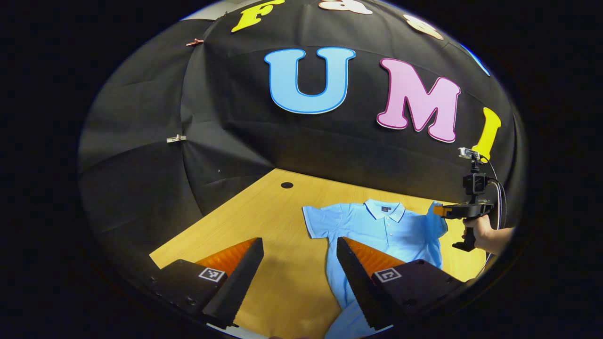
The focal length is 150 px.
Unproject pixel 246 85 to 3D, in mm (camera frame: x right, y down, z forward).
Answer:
(-235, -402, 489)

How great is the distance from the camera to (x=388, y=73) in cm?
32.7

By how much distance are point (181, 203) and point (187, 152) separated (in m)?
0.283

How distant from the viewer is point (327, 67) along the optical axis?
380 mm

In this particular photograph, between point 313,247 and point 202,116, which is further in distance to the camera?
point 202,116

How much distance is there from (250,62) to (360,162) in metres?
0.645

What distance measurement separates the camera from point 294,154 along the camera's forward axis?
0.651 metres

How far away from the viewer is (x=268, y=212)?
0.465m

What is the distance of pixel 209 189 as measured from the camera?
26.29 inches

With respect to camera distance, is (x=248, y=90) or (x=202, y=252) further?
(x=248, y=90)

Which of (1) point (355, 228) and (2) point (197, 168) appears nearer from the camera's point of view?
(1) point (355, 228)

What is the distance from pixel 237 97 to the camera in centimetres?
53.1

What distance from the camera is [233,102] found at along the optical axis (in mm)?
550

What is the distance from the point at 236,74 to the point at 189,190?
25.48 inches

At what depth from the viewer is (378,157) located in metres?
0.531

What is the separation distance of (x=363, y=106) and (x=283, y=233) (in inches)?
19.88

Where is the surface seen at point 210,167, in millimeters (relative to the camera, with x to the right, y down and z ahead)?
(-459, -27, 642)

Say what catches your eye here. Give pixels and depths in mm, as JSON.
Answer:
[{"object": "shirt", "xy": [386, 230], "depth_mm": 371}]
